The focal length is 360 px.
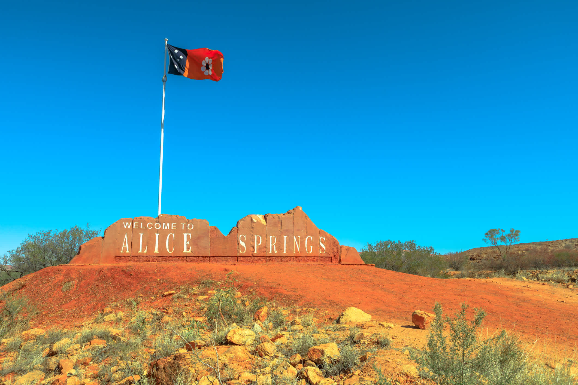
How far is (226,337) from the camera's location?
18.3 feet

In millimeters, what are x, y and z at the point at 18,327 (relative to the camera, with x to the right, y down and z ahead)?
(-5809, 2916, 7637)

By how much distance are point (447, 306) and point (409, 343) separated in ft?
13.7

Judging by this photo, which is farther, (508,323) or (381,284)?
(381,284)

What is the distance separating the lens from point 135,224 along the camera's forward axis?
13430mm

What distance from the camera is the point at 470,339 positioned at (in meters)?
3.71

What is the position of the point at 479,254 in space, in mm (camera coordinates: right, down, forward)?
(20912, 6786, 39031)

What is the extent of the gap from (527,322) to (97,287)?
11137 millimetres

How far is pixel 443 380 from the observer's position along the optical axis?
3693 mm

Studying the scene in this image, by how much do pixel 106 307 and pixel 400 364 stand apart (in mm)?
7715

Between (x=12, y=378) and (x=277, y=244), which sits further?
(x=277, y=244)

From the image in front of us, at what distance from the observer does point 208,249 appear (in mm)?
13758

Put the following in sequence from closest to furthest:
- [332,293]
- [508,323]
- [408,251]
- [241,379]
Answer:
[241,379] < [508,323] < [332,293] < [408,251]

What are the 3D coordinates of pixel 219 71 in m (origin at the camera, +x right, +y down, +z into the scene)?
(-3.38, -5.92, 17.31)

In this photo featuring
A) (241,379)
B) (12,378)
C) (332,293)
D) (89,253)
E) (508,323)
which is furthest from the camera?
(89,253)

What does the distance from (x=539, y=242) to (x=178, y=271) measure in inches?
1913

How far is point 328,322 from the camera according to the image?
23.6 feet

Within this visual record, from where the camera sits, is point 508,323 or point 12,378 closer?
point 12,378

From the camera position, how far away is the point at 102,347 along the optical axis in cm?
596

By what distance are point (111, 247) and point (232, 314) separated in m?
7.67

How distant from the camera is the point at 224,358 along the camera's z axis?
461cm

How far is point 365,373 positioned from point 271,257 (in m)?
10.1

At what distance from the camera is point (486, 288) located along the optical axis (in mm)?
11914
